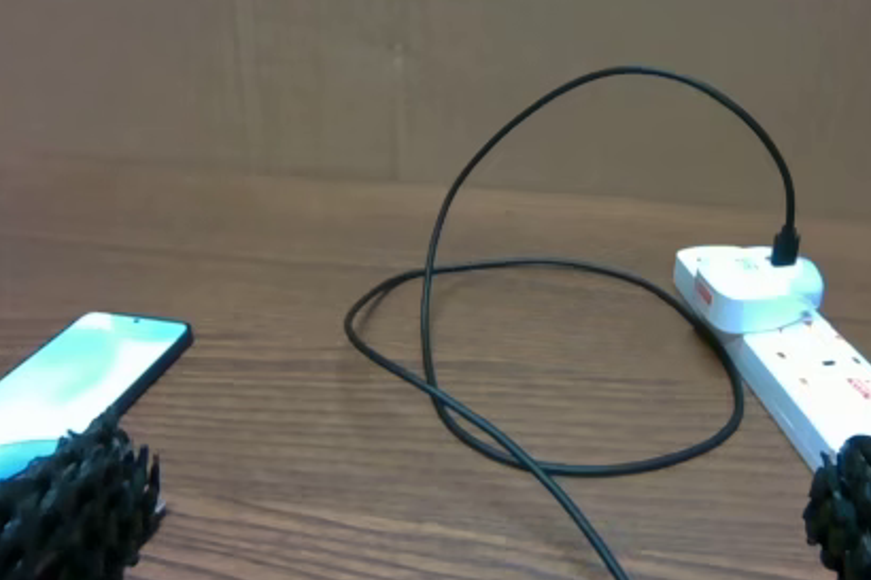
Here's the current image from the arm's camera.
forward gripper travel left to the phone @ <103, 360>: 24.5 cm
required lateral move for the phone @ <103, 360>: left
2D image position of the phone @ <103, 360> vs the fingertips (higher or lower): higher
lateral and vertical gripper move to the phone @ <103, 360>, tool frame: left 22.6 cm, down 16.4 cm
